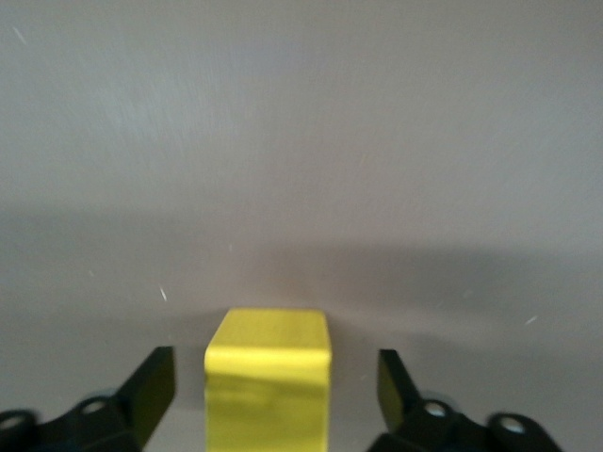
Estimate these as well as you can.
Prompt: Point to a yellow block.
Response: (268, 382)

